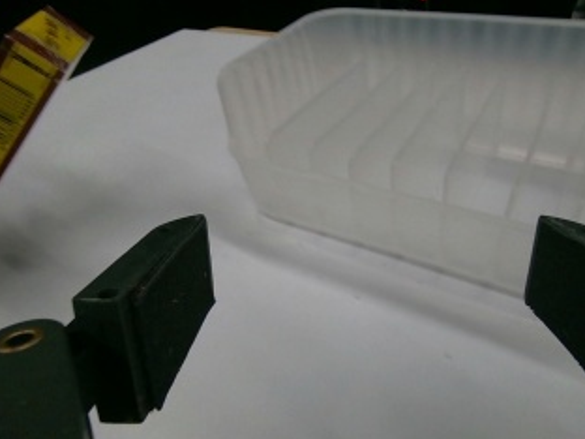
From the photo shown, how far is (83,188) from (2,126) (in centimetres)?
14.6

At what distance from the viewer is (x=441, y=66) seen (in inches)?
10.66

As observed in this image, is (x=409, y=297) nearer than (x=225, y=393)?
No

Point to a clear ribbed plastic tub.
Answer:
(490, 145)

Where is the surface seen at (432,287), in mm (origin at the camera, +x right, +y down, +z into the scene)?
(74, 36, 209)

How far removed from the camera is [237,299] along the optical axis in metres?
0.227

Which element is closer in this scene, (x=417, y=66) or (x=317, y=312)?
(x=317, y=312)

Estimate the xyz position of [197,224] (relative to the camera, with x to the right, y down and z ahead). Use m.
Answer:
(-0.021, 0.001, 0.094)

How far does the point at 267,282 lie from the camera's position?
0.760 ft

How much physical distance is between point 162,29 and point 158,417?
1.291 metres

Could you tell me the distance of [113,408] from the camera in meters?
0.071

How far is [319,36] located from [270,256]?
6.53 inches

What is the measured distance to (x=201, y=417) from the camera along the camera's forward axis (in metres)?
0.181

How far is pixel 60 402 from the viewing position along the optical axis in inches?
2.03

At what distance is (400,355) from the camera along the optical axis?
0.185 meters

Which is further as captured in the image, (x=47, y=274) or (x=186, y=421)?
(x=47, y=274)

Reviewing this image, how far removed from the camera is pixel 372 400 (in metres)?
0.172

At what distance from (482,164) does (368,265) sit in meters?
0.121

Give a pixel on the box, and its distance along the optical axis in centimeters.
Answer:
[6, 109], 19.1 centimeters
